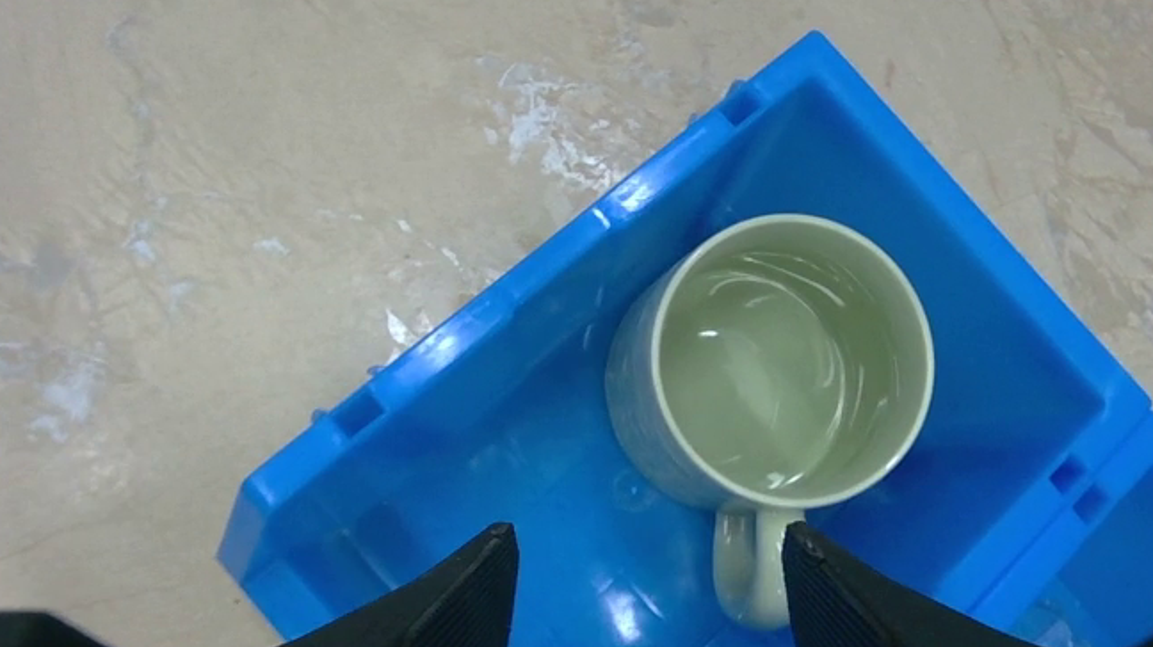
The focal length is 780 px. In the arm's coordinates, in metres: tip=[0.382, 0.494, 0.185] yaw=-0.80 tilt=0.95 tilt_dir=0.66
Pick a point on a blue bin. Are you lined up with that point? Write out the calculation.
Blue bin: pixel (1050, 514)
Spot straight below the gripper: (589, 513)
Offset right in the image ≈ 0.122 m
Offset up in the image ≈ 0.000 m
Image right, in the arm's axes = (cos(yaw), sin(yaw)) = (cos(-0.80), sin(-0.80)) = (0.697, -0.717)
Image up, in the arm's axes = (-sin(yaw), cos(yaw)) = (0.717, 0.697)
Move = offset right × image right + offset up × image up = 0.122 × (0.697, -0.717) + 0.000 × (0.717, 0.697) = (0.085, -0.087) m
Target = tip + move = (0.382, 0.494) + (0.085, -0.087) = (0.467, 0.407) m
Distance to move = √(0.085² + (-0.087)²) = 0.122 m
Lined up (within 0.02 m)? 0.122 ≥ 0.02, so no
